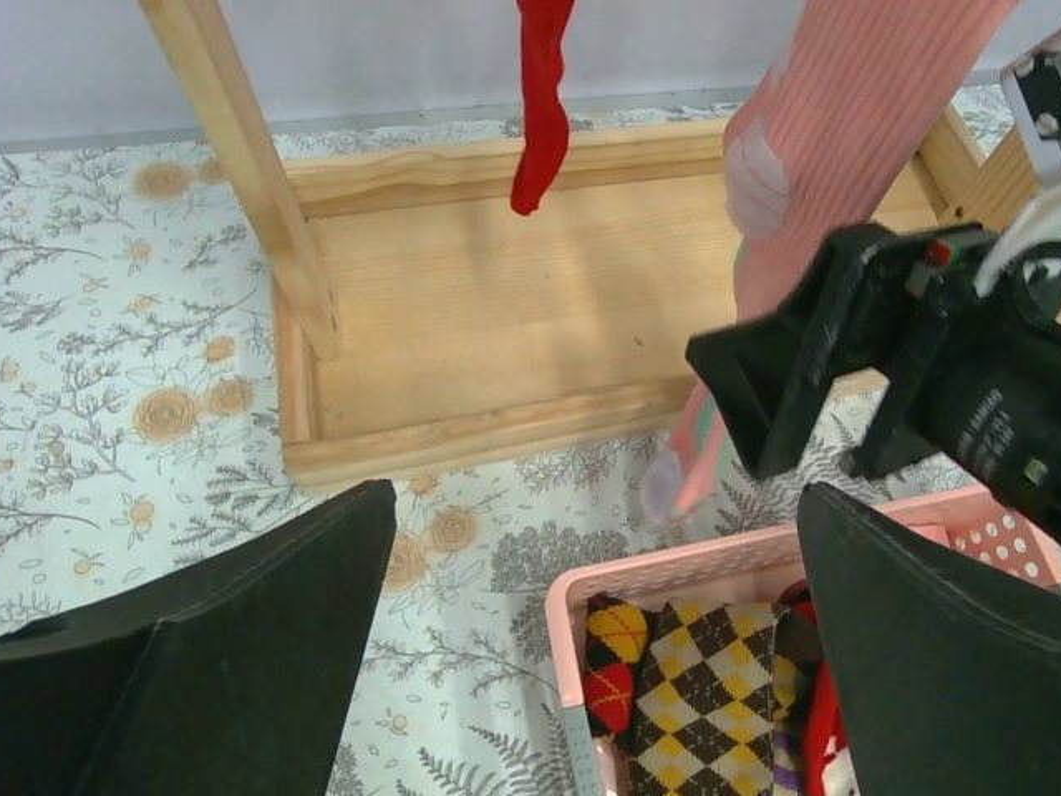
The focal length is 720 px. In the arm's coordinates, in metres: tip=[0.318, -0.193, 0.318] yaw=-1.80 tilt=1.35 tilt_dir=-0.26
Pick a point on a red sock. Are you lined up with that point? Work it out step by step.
Red sock: at (534, 161)
Going straight down, the gripper lands at: (535, 672)
Offset right in the picture ≈ -0.018 m
Offset up in the picture ≈ 0.231 m
Picture right, in the arm's axes = (cos(yaw), sin(yaw)) = (cos(-1.80), sin(-1.80)) = (-0.227, -0.974)
Picture up, in the arm's axes = (-sin(yaw), cos(yaw)) = (0.974, -0.227)
Move = offset right × picture right + offset up × picture up = -0.018 × (-0.227, -0.974) + 0.231 × (0.974, -0.227) = (0.229, -0.035) m
Target = tip + move = (0.318, -0.193) + (0.229, -0.035) = (0.547, -0.228) m
Distance to move = √(0.229² + (-0.035)²) = 0.232 m
Lined up (within 0.02 m)? 0.232 ≥ 0.02, so no
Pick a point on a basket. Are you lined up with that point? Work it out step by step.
Basket: at (665, 579)
Going straight down, the gripper lands at: (535, 672)
Offset right in the picture ≈ 0.073 m
Offset up in the picture ≈ 0.049 m
Picture right, in the arm's axes = (cos(yaw), sin(yaw)) = (cos(-1.80), sin(-1.80)) = (-0.227, -0.974)
Picture up, in the arm's axes = (-sin(yaw), cos(yaw)) = (0.974, -0.227)
Move = offset right × picture right + offset up × picture up = 0.073 × (-0.227, -0.974) + 0.049 × (0.974, -0.227) = (0.031, -0.082) m
Target = tip + move = (0.318, -0.193) + (0.031, -0.082) = (0.349, -0.275) m
Distance to move = √(0.031² + (-0.082)²) = 0.088 m
Lined up (within 0.02 m)? 0.088 ≥ 0.02, so no
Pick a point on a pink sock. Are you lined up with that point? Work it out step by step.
Pink sock: at (871, 67)
Going straight down, the gripper lands at: (535, 672)
Offset right in the picture ≈ 0.092 m
Offset up in the picture ≈ 0.157 m
Picture right, in the arm's axes = (cos(yaw), sin(yaw)) = (cos(-1.80), sin(-1.80)) = (-0.227, -0.974)
Picture up, in the arm's axes = (-sin(yaw), cos(yaw)) = (0.974, -0.227)
Move = offset right × picture right + offset up × picture up = 0.092 × (-0.227, -0.974) + 0.157 × (0.974, -0.227) = (0.132, -0.125) m
Target = tip + move = (0.318, -0.193) + (0.132, -0.125) = (0.450, -0.318) m
Distance to move = √(0.132² + (-0.125)²) = 0.182 m
Lined up (within 0.02 m)? 0.182 ≥ 0.02, so no
